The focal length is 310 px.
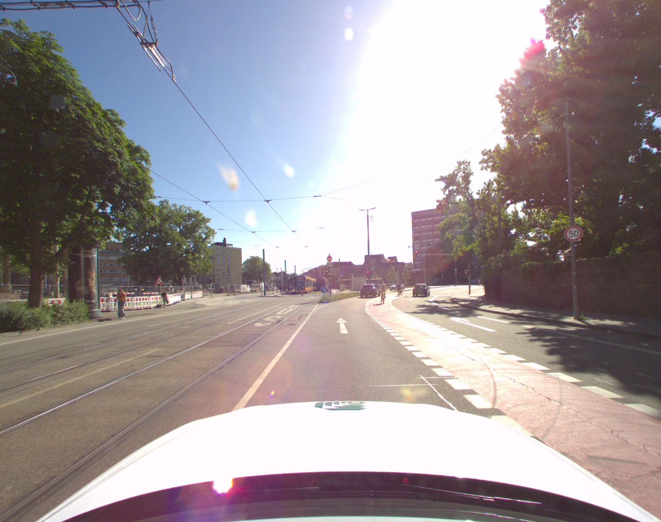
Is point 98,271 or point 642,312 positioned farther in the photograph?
point 98,271

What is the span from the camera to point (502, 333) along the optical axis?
9.26m

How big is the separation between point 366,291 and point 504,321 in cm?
2257

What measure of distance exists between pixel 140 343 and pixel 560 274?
18.7 m

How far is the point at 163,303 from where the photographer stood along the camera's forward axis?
3011cm

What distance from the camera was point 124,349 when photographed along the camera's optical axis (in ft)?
25.9

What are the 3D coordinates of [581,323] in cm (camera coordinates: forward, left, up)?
(1067, -888, -220)

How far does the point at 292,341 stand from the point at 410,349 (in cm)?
323

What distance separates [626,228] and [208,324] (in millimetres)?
19018

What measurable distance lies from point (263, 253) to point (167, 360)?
4308cm

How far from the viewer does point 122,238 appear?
1820 centimetres

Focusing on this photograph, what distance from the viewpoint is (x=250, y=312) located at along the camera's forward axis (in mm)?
18992

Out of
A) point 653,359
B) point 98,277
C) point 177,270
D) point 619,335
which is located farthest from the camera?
point 177,270

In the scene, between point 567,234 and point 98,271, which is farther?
point 98,271

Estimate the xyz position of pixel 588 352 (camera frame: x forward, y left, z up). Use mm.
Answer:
(6477, -5577, -1960)

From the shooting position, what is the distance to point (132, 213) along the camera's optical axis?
50.7 feet

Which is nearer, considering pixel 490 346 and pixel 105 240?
pixel 490 346

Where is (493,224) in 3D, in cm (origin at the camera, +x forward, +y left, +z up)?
(3762, -1974, 427)

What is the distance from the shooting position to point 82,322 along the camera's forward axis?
15545 mm

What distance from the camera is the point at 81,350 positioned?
790 centimetres

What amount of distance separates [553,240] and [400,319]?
1139 centimetres

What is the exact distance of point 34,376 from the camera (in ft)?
18.1

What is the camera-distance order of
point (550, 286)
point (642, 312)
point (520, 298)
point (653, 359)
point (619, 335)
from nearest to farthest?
point (653, 359)
point (619, 335)
point (642, 312)
point (550, 286)
point (520, 298)
